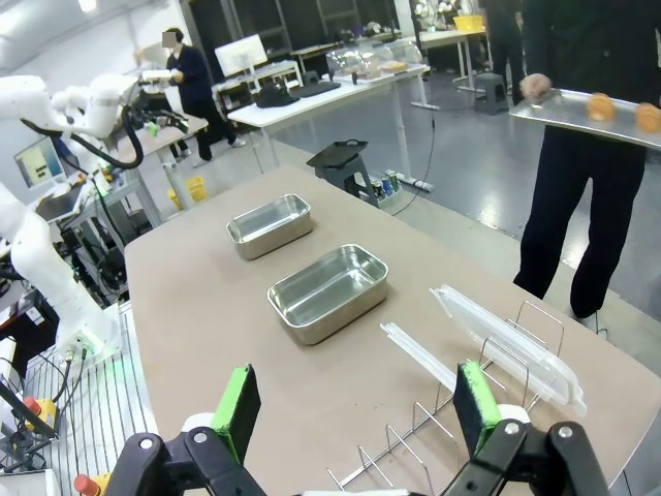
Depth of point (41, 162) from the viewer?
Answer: 2.28 metres
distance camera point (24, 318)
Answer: 1.64 metres
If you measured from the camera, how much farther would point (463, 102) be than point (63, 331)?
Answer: 3.17 metres
